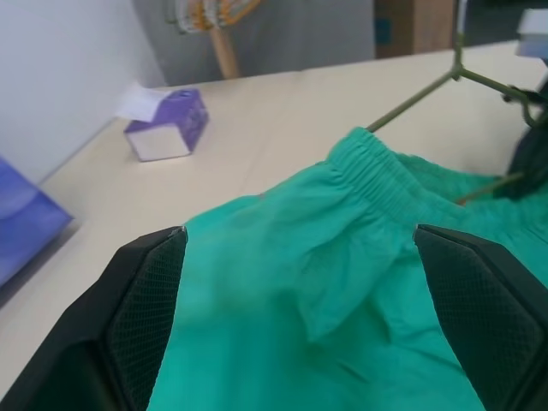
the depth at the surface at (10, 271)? 14.4 in
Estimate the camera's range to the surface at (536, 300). 2.4 in
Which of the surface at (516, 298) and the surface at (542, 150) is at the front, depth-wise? the surface at (516, 298)
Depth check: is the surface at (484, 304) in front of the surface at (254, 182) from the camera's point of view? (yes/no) yes
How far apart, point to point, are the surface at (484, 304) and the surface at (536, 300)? 0.4 in
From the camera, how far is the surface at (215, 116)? 22.9 in
